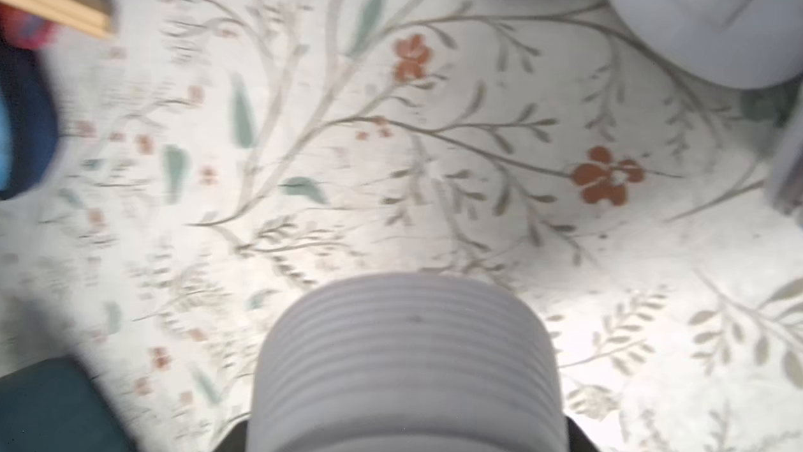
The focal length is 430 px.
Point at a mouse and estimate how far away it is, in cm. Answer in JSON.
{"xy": [405, 449], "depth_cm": 5.9}
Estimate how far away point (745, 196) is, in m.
0.12
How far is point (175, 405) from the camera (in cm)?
27.9
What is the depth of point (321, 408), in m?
0.06
